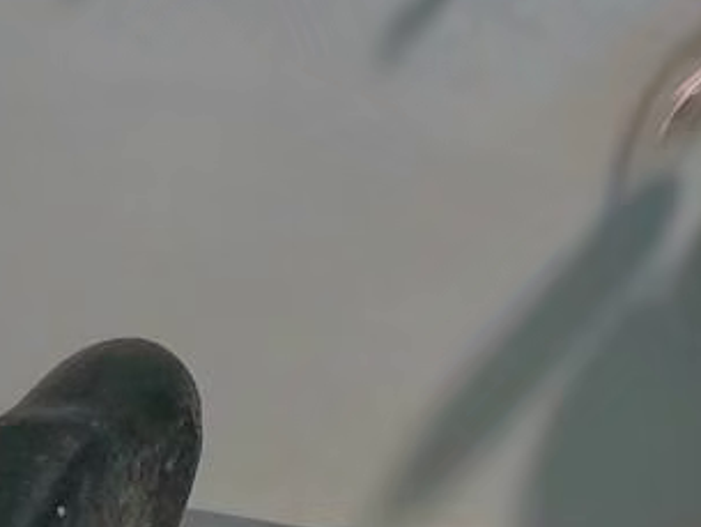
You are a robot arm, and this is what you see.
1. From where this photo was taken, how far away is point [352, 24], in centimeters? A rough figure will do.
19
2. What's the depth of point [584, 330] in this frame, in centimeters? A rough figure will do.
20
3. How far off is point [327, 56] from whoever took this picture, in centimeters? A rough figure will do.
19
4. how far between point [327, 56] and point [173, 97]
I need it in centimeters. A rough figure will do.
3
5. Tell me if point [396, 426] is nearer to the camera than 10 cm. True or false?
false
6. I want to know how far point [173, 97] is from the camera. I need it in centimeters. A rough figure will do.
19
